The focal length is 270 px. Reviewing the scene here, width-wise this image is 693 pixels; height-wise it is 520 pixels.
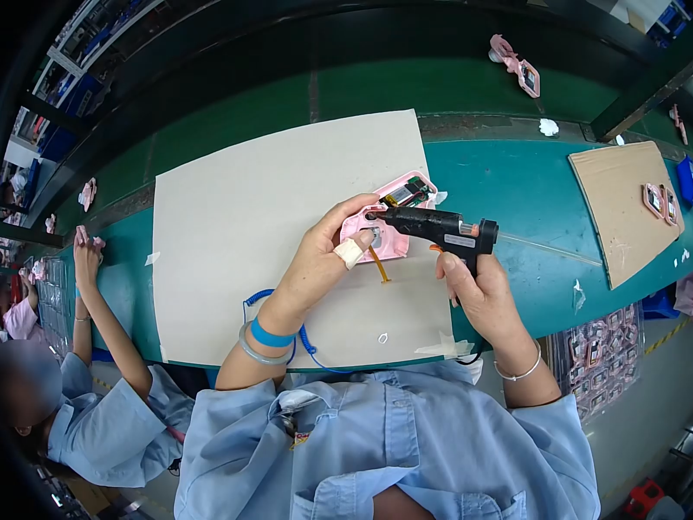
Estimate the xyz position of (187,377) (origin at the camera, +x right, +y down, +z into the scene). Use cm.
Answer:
(-38.6, 27.8, 50.7)

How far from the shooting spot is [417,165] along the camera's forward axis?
0.344 meters

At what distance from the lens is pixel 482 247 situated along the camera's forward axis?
0.213 m

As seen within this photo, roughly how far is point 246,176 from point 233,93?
229mm

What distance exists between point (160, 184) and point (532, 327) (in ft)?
2.256

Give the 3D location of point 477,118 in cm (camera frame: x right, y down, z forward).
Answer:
(20.0, -22.3, 33.8)

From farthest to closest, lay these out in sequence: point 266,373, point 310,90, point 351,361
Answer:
point 310,90
point 351,361
point 266,373

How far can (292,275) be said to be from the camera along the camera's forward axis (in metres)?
0.261

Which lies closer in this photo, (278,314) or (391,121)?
(278,314)

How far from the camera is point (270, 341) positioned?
11.13 inches

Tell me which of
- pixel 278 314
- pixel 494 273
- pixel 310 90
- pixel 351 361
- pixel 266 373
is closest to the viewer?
pixel 494 273

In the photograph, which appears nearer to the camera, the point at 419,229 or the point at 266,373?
the point at 419,229

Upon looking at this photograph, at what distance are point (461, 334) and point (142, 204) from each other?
24.73 inches

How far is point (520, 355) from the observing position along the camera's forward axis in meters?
0.228

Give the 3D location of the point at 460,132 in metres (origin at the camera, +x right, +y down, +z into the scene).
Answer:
(0.168, -0.193, 0.341)

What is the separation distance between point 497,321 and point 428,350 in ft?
0.410

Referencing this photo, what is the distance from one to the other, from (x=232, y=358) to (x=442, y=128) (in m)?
0.429

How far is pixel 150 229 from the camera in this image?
16.19 inches

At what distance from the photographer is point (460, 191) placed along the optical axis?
0.335 metres

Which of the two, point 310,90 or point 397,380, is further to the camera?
point 310,90

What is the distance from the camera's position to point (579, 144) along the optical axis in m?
0.301

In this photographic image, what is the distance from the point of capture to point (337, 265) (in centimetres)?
25.4

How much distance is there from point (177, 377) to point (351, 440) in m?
0.549
